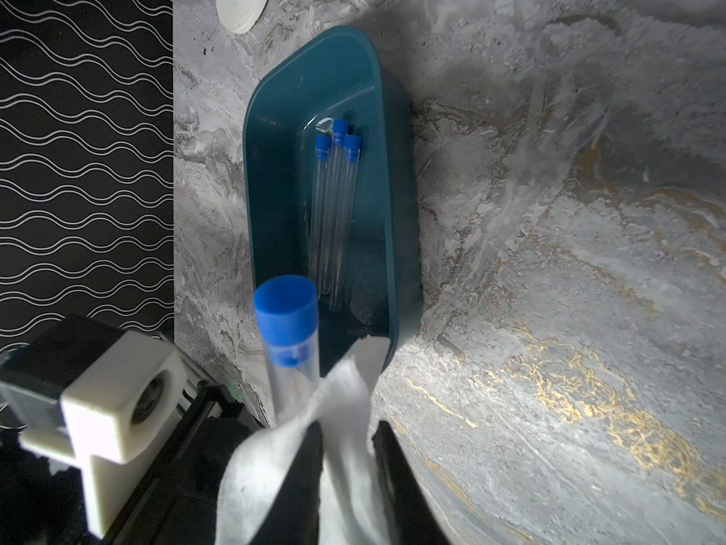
<question>Give the pixel coordinates of a white cloth.</question>
<answer>(342, 425)</answer>
<question>Report the depth value at pixel (694, 459). Answer in a sentence.</question>
<answer>The range from the camera to pixel (694, 459) is 17 cm.</answer>
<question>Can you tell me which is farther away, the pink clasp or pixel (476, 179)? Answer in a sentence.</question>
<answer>No pink clasp in view, so I can't say.</answer>
<question>Do you see a teal tray anywhere? Write 1 for yes and 0 for no.</question>
<answer>1</answer>
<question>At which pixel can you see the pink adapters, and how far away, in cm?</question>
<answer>I don't see any pink adapters in this image.</answer>
